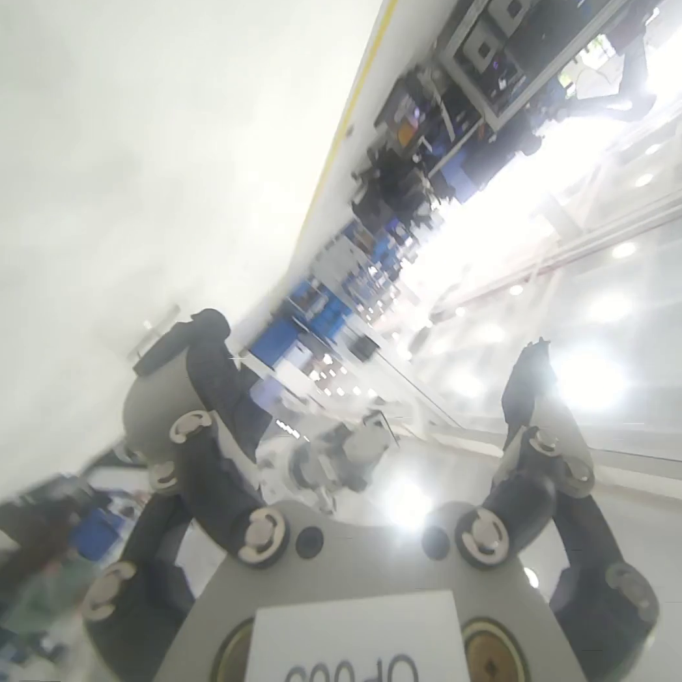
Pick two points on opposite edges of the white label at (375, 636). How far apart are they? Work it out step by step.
Real span ≈ 3.4 cm
Opposite edges: (253, 636), (461, 636)
Span in pixels = 461 − 253 = 208 px
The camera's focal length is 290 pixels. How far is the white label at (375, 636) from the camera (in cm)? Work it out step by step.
Depth = focal length × real span ÷ span in pixels = 290 × 3.4 ÷ 208 = 4.7 cm
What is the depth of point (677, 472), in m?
3.746
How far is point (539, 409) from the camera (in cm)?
9.3
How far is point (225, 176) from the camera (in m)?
0.256
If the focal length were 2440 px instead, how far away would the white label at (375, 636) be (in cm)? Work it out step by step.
Depth = focal length × real span ÷ span in pixels = 2440 × 3.4 ÷ 208 = 39.9 cm
